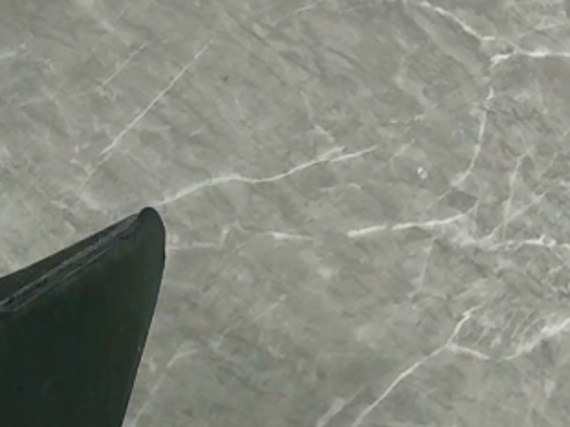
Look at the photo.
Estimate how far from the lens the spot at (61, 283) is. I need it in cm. It's roughly 11.3 cm from the lens.
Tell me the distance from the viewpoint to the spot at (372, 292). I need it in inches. 15.3 in, roughly.
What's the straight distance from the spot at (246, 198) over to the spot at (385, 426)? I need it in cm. Around 13.5 cm.
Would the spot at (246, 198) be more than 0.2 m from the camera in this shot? Yes
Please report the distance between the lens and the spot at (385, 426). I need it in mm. Around 371 mm.
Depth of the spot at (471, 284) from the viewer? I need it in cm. Somewhere near 41.7 cm.
